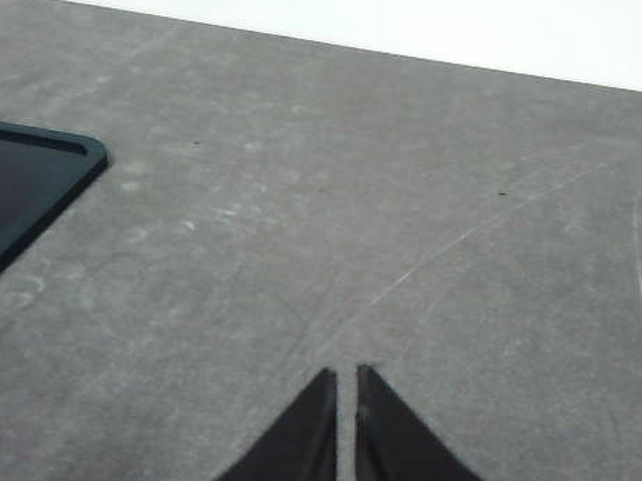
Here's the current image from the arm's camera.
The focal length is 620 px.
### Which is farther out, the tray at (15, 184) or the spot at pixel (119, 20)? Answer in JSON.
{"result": "spot at pixel (119, 20)"}

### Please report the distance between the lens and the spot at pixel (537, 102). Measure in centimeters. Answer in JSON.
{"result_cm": 62.0}

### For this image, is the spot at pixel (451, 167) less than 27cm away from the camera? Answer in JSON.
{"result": false}

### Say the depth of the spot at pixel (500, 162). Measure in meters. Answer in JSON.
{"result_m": 0.493}

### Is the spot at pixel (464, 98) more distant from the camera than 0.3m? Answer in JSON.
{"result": true}

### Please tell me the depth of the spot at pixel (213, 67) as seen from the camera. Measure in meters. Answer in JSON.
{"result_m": 0.602}

